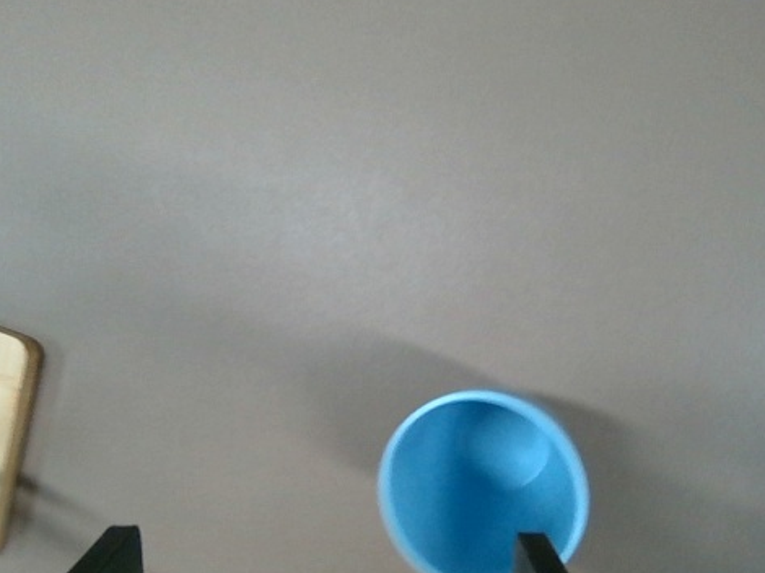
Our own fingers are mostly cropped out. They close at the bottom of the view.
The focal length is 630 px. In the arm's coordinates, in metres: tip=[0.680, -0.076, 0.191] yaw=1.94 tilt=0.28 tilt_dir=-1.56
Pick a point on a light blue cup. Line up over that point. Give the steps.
Light blue cup: pixel (480, 468)
Going straight down, the gripper lands at: (413, 473)
Error right in the image ≈ 0.022 m
Error up in the image ≈ -0.014 m
Image right, in the arm's axes = (cos(yaw), sin(yaw)) = (cos(1.94), sin(1.94)) = (-0.361, 0.933)
Image up, in the arm's axes = (-sin(yaw), cos(yaw)) = (-0.933, -0.361)
Move = error right × image right + error up × image up = 0.022 × (-0.361, 0.933) + (-0.014) × (-0.933, -0.361) = (0.005, 0.026) m
Target = tip + move = (0.680, -0.076) + (0.005, 0.026) = (0.685, -0.050) m
Distance to move = √(0.005² + 0.026²) = 0.026 m
Lined up before moving (within 0.02 m)? 0.026 ≥ 0.02, so no
